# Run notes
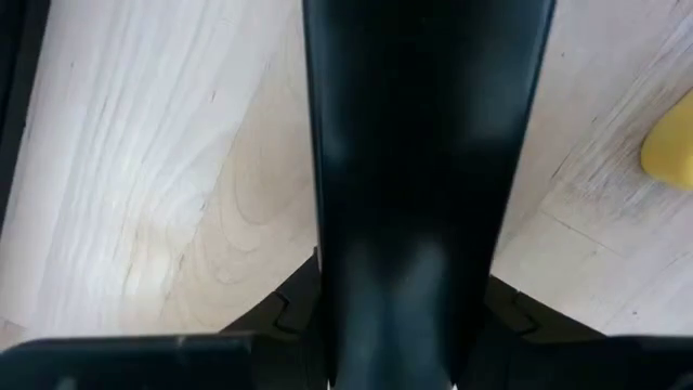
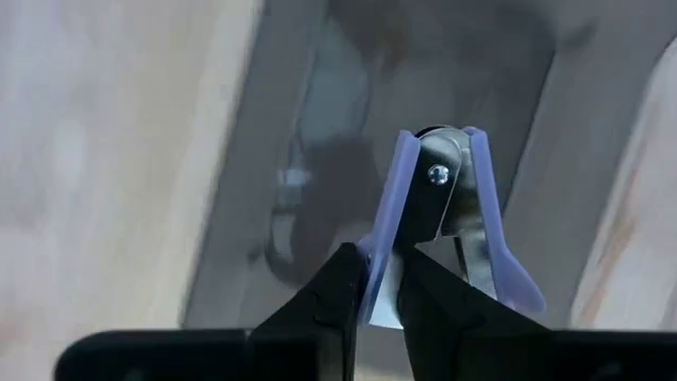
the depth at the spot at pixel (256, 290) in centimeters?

18.7

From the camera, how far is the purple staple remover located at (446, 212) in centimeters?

9.4

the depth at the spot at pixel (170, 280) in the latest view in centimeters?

18.5

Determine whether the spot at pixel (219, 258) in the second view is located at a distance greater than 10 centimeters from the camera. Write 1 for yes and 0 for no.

1

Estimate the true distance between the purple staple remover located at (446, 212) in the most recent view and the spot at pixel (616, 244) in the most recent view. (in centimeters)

16.4

